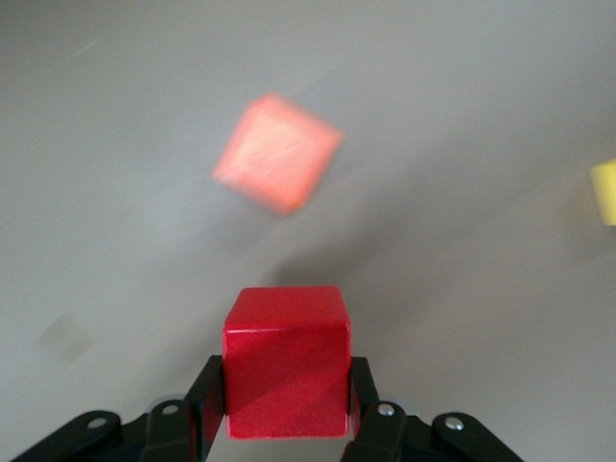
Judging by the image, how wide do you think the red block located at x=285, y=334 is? 47mm
